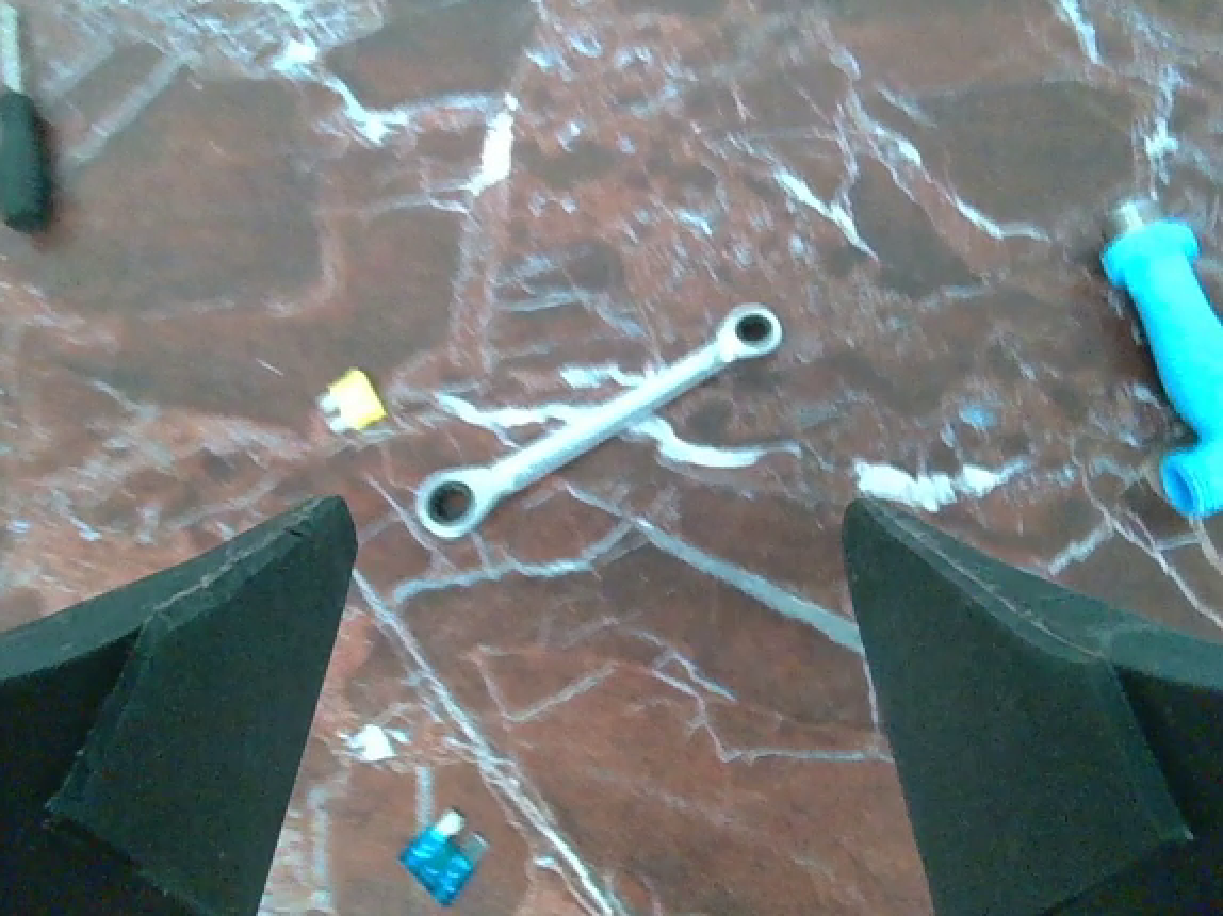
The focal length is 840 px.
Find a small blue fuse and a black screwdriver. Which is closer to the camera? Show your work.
Small blue fuse: pixel (442, 863), depth ≈ 22.9 cm
Black screwdriver: pixel (22, 169), depth ≈ 33.9 cm
Compare the depths: 22.9 < 33.9
Closer to the camera: small blue fuse
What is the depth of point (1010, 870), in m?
0.090
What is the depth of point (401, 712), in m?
0.249
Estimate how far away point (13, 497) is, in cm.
28.9
